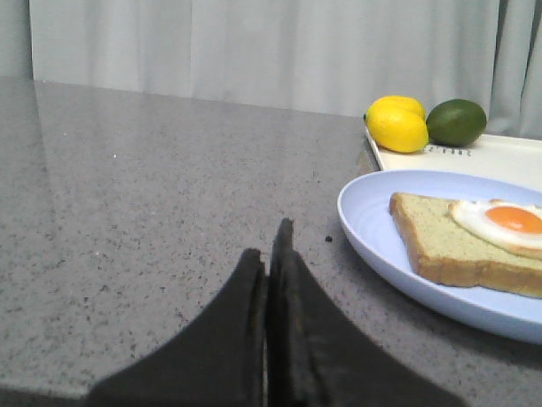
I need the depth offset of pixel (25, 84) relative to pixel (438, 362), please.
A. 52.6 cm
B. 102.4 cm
A.
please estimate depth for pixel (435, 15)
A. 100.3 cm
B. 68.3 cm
B.
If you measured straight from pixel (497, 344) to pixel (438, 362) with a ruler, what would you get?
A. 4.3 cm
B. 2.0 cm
A.
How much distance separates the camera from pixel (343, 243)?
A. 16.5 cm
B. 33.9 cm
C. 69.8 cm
B.
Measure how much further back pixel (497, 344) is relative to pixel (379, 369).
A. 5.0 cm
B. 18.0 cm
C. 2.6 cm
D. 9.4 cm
B.
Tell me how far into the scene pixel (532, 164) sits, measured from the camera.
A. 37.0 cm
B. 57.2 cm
B.
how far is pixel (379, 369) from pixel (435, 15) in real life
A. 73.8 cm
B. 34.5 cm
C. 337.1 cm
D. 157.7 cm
A.
